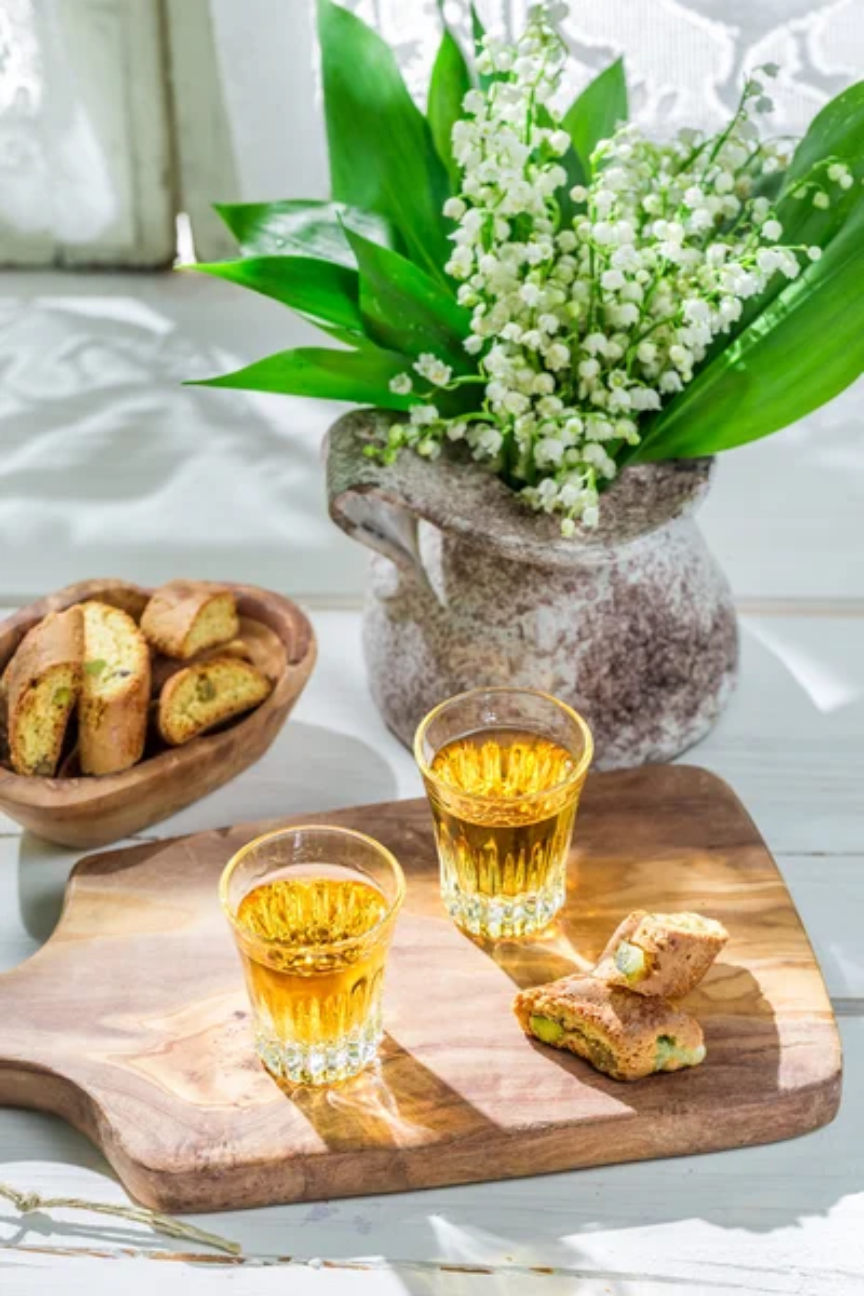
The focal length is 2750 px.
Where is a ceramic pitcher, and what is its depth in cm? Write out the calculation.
Position in the image: (538, 597)
Endpoints: (331, 515), (737, 662)
Size in the image = sqrt((737 - 331)^2 + (662 - 515)^2) = 432 px
True size: about 13.4 cm
Depth = focal length * true size / size in the image = 2750 * 13.4 / 432 = 85.3 cm
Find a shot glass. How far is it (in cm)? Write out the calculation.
Position in the image: (314, 947)
Endpoints: (309, 826), (318, 1083)
Size in the image = sqrt((318 - 309)^2 + (1083 - 826)^2) = 257 px
True size: about 7.2 cm
Depth = focal length * true size / size in the image = 2750 * 7.2 / 257 = 77.0 cm
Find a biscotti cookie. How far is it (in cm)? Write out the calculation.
Position in the image: (610, 1027)
Endpoints: (515, 1001), (703, 1053)
Size in the image = sqrt((703 - 515)^2 + (1053 - 1001)^2) = 195 px
True size: about 5.4 cm
Depth = focal length * true size / size in the image = 2750 * 5.4 / 195 = 76.2 cm
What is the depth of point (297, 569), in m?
1.000
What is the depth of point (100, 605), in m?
0.870
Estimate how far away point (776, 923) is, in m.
0.806
